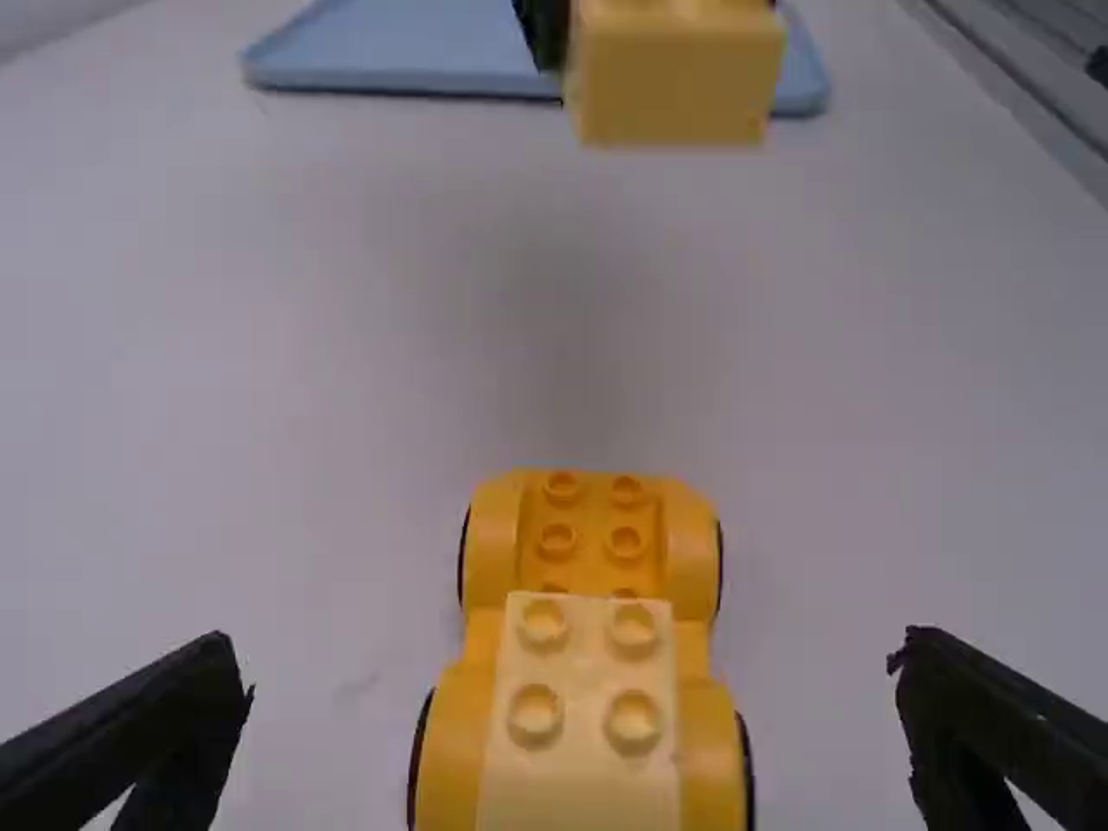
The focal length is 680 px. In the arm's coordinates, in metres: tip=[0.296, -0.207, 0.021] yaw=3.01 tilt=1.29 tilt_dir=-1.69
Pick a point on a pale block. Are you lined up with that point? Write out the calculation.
Pale block: pixel (584, 726)
Where the gripper would land if it went straight down: (577, 734)
Gap right in the image ~ 0.001 m
Gap up in the image ~ 0.001 m
Image right, in the arm's axes = (cos(yaw), sin(yaw)) = (cos(3.01), sin(3.01)) = (-0.991, 0.131)
Image up, in the arm's axes = (-sin(yaw), cos(yaw)) = (-0.131, -0.991)
Move = gap right * image right + gap up * image up = 0.001 * (-0.991, 0.131) + 0.001 * (-0.131, -0.991) = (-0.001, -0.001) m
Goal = tip + move = (0.296, -0.207) + (-0.001, -0.001) = (0.295, -0.208) m
Length of the move = sqrt((-0.001)**2 + (-0.001)**2) = 0.001 m
Lined up (within 0.02 m)? 0.001 < 0.02, so yes
